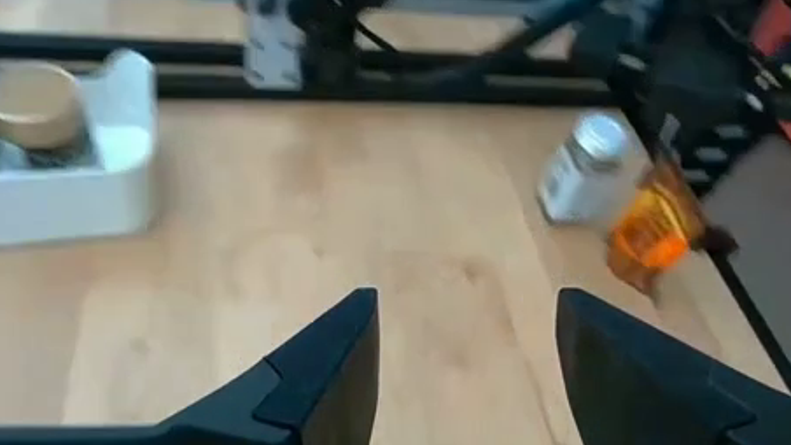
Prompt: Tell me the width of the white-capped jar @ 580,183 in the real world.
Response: A gripper closing on the white-capped jar @ 580,183 needs an opening of about 6.4 centimetres.

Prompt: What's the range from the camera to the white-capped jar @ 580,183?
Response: The range from the camera to the white-capped jar @ 580,183 is 50.6 centimetres.

